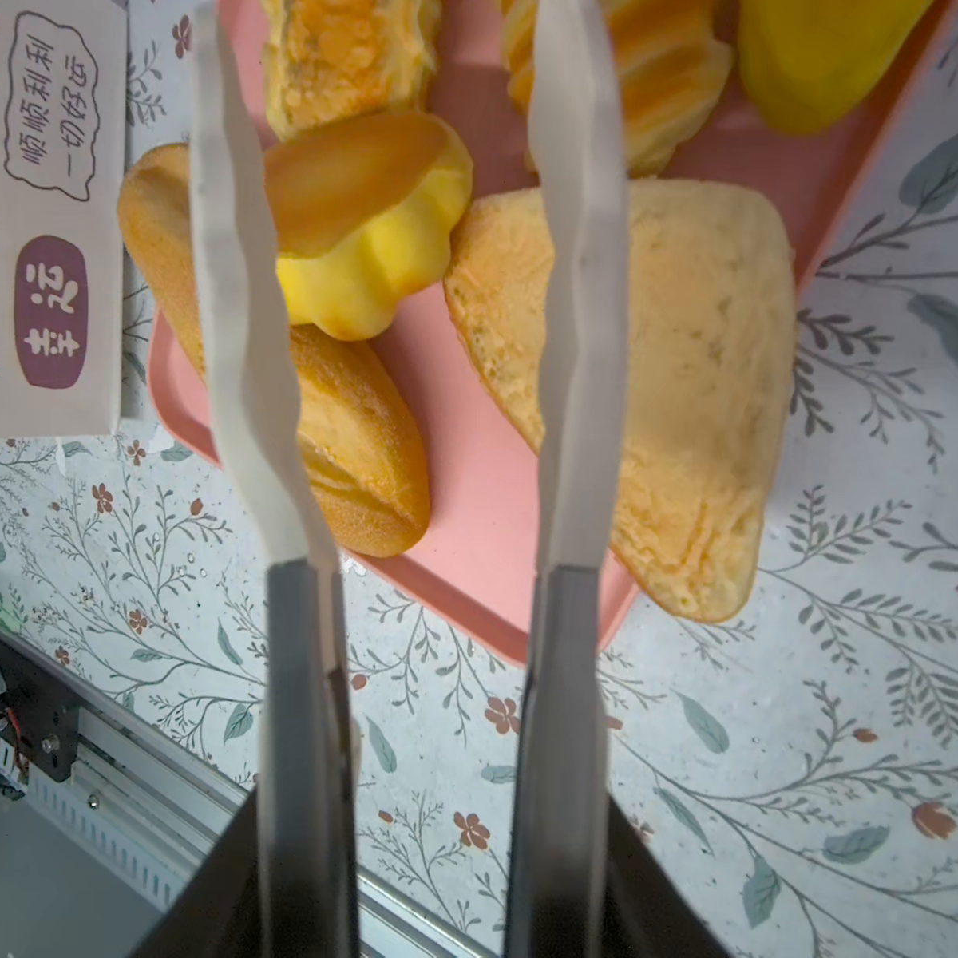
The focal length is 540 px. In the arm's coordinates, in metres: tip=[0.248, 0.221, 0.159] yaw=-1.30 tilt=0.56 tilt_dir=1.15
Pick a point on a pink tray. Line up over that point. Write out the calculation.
Pink tray: pixel (489, 532)
Where the gripper would land: (424, 772)
Gap right in the image ~ -0.037 m, ignoring height (the point only appears right of the landing spot because of the viewpoint)
Gap up in the image ~ 0.006 m
Image right, in the arm's axes = (cos(yaw), sin(yaw)) = (cos(-1.30), sin(-1.30)) = (0.267, -0.964)
Image up, in the arm's axes = (-sin(yaw), cos(yaw)) = (0.964, 0.267)
Move = gap right * image right + gap up * image up = -0.037 * (0.267, -0.964) + 0.006 * (0.964, 0.267) = (-0.004, 0.037) m
Goal = tip + move = (0.248, 0.221) + (-0.004, 0.037) = (0.244, 0.258) m
Distance to move = sqrt((-0.004)**2 + 0.037**2) = 0.037 m
Lined up to begin with (within 0.02 m)? 0.037 >= 0.02, so no
